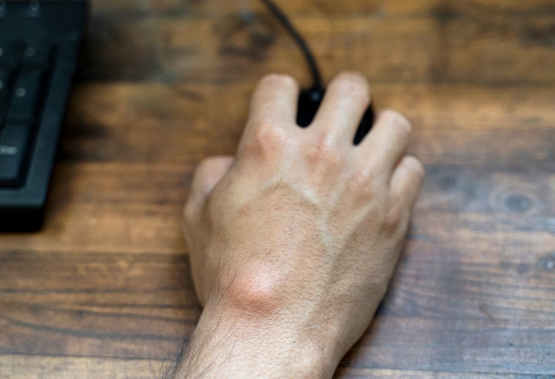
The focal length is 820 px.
1. Give me the width of the keyboard key seen at (27, 96), please. In millimeters, please.
15
